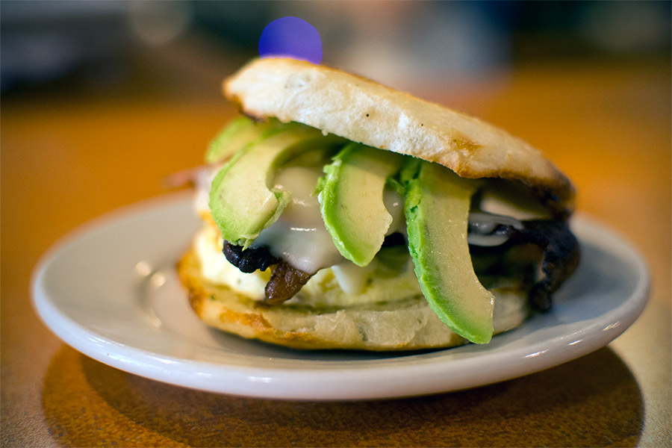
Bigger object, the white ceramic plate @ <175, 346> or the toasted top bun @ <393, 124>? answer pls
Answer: The white ceramic plate is bigger in reality.
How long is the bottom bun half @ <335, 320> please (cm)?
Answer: Around 9 centimetres, longest side.
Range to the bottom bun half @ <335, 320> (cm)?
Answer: Roughly 22 centimetres.
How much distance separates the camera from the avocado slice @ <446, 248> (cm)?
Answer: Roughly 22 centimetres.
